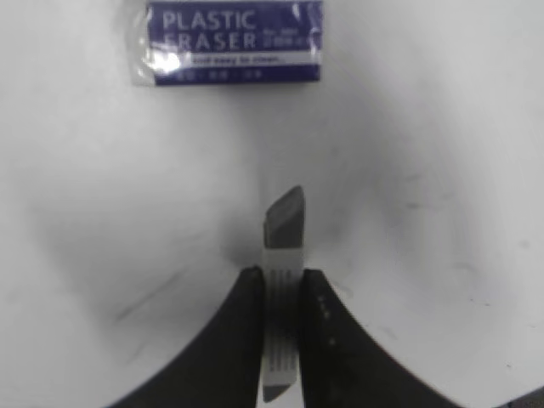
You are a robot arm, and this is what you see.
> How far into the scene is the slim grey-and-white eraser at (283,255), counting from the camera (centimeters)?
10.8 centimeters
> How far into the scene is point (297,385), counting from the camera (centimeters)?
16.7 centimeters
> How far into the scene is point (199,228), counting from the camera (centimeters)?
13.7 centimeters
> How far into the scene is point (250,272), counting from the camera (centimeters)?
11.4 centimeters
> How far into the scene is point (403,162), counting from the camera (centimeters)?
13.9 centimeters
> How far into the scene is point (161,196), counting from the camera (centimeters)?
13.1 centimeters
